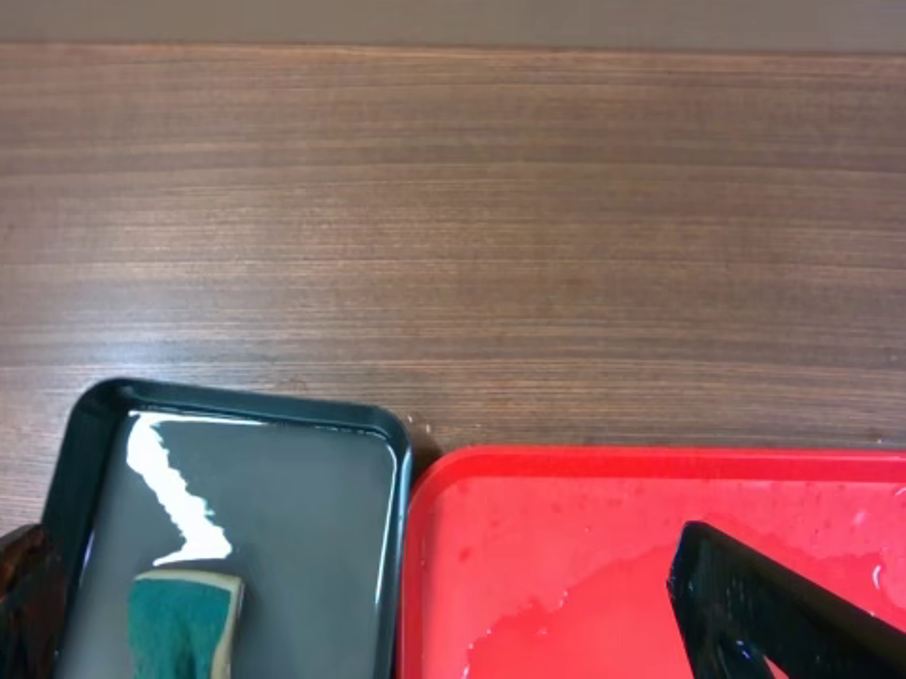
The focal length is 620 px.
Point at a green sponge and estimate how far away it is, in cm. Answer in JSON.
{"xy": [184, 602], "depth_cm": 30.2}
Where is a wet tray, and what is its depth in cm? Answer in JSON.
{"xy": [225, 481], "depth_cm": 34.9}
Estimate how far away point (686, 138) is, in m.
0.406
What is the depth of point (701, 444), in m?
0.340
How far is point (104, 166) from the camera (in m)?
0.434
